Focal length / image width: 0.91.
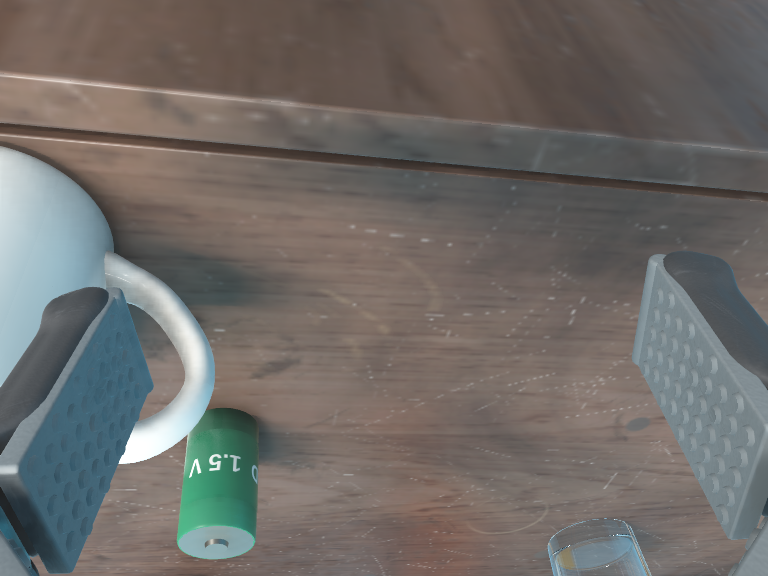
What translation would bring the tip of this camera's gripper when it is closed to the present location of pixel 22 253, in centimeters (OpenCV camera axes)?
(-10.0, -1.6, 5.7)

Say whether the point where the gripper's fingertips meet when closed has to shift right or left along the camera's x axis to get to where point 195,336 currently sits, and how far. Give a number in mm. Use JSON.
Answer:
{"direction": "left", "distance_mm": 60}

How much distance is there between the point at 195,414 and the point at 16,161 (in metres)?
0.094

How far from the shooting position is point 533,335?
314 millimetres

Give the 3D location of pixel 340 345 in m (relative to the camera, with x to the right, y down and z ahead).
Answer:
(-0.019, 0.025, 0.305)

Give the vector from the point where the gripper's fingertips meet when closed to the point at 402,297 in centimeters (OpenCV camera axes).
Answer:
(0.7, -0.2, 15.1)

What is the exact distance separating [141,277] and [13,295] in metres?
0.053

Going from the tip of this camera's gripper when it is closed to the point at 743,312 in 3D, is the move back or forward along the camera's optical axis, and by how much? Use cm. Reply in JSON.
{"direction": "back", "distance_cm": 2.4}

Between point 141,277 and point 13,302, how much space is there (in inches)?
2.14

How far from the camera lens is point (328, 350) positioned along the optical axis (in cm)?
30.6

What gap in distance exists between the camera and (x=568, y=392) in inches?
13.74

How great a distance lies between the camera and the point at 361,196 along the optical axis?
24.8cm

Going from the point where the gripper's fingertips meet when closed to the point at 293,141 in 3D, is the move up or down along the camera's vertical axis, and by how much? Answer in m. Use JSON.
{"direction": "up", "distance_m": 0.054}

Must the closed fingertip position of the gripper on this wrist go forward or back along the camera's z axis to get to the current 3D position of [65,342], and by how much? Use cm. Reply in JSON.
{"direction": "back", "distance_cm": 2.1}

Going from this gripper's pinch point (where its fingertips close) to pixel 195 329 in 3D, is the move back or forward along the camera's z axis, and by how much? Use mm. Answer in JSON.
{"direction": "forward", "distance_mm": 88}

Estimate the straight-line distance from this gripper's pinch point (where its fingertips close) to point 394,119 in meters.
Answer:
0.111

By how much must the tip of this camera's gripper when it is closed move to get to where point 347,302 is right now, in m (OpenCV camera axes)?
(-0.015, 0.000, 0.150)

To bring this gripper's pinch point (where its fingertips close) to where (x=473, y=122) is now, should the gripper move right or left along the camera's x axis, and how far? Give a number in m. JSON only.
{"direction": "right", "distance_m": 0.029}

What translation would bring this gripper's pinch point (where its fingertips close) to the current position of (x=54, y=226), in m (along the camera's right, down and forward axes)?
(-0.098, -0.025, 0.072)

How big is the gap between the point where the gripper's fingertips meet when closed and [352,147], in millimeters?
113
